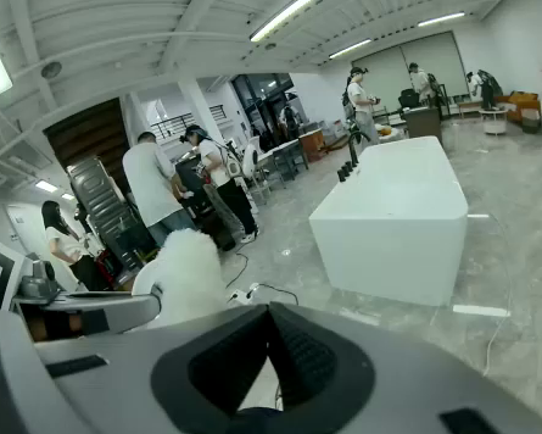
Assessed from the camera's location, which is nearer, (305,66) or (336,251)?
(336,251)

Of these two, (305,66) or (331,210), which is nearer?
(331,210)

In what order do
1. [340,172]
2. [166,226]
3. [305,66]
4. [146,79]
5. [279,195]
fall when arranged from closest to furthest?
1. [340,172]
2. [166,226]
3. [146,79]
4. [279,195]
5. [305,66]

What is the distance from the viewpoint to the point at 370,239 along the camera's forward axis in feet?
2.698

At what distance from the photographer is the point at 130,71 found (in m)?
1.828

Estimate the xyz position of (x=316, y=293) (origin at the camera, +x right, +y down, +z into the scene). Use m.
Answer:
(0.317, 0.536, 1.225)

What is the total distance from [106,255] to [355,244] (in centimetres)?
343.9

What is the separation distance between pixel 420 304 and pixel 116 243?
3.207 m

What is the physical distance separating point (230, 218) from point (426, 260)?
2541mm

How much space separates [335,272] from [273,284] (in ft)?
1.889

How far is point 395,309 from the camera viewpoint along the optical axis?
86.8cm

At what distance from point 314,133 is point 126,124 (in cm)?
432.6

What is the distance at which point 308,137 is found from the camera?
15.043 feet

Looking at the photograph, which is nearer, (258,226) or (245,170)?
(245,170)

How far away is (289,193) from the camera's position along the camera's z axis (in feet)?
10.890

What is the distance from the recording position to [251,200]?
9.760 ft

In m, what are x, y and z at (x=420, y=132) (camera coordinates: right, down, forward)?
(2.081, -1.169, 2.014)

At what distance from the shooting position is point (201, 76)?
2701mm

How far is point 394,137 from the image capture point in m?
3.337

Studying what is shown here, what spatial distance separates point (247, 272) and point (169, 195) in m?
1.049

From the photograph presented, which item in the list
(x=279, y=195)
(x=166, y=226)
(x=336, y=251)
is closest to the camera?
(x=336, y=251)

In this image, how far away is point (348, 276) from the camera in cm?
104.8

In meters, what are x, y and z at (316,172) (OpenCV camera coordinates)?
(0.959, -0.944, 3.795)
